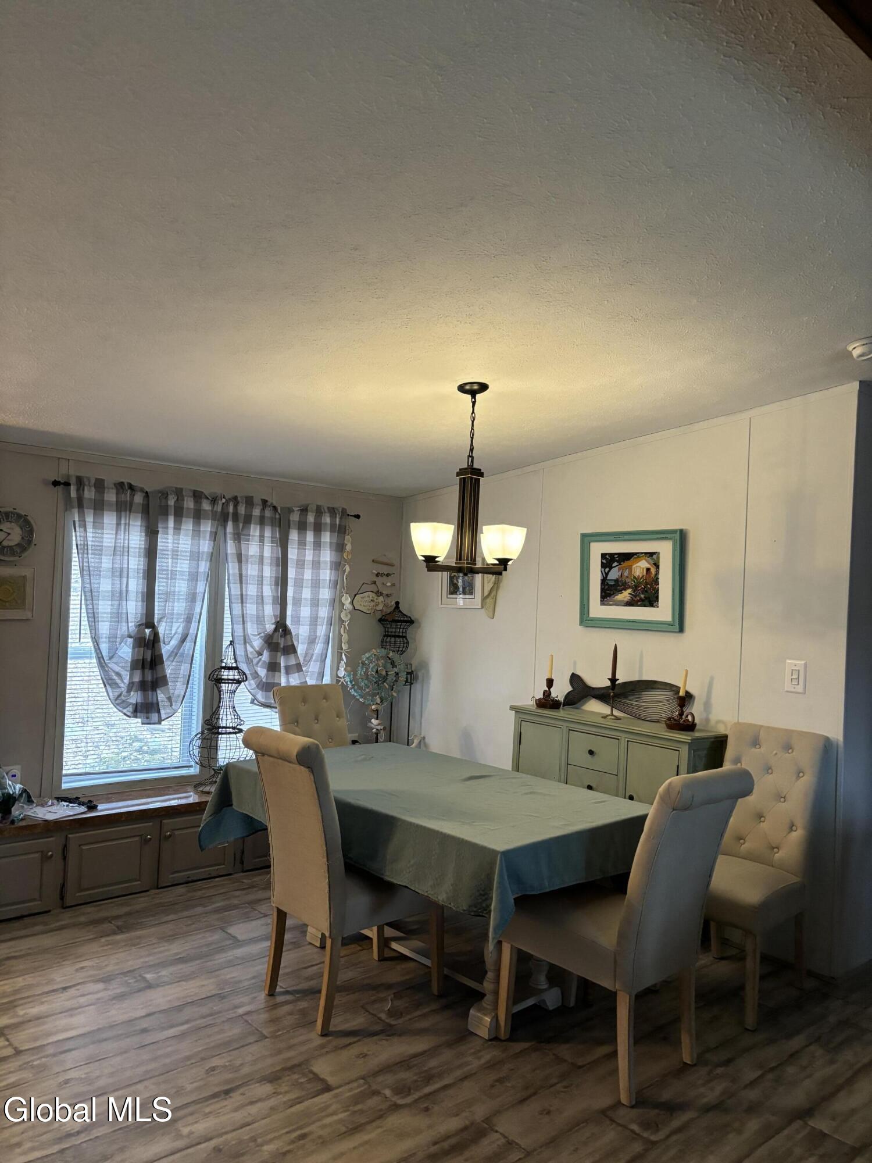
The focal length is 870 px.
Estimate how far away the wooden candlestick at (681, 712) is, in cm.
404.2
